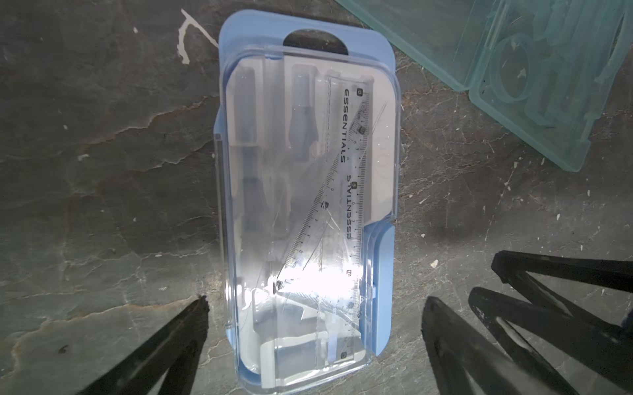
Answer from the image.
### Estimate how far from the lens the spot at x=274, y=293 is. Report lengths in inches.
Somewhere near 5.1 in.

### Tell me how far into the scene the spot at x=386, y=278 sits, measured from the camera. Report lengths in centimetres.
Estimated at 15.0 cm.

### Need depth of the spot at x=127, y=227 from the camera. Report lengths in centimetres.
11.9 cm or so.

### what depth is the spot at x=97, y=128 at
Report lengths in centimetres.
That's 11.1 cm.

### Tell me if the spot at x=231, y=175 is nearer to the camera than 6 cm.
no

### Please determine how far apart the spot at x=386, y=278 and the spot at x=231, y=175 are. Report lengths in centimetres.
11.6 cm

